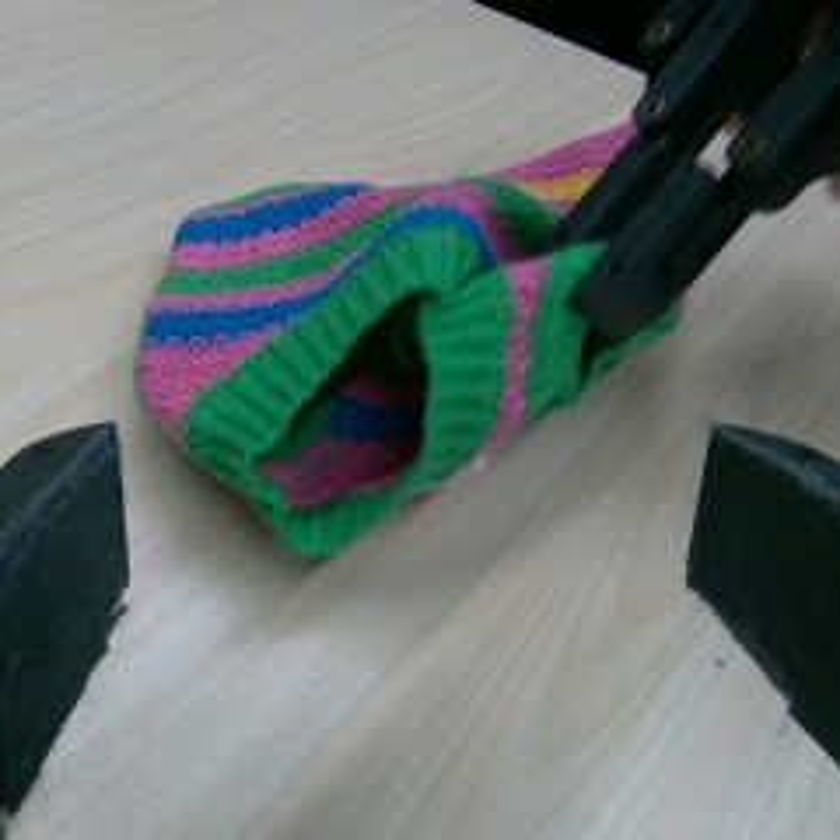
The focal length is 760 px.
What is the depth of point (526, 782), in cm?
16.0
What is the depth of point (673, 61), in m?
0.183
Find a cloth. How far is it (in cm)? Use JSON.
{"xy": [439, 327], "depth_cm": 16.5}
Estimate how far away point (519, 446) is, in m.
0.227
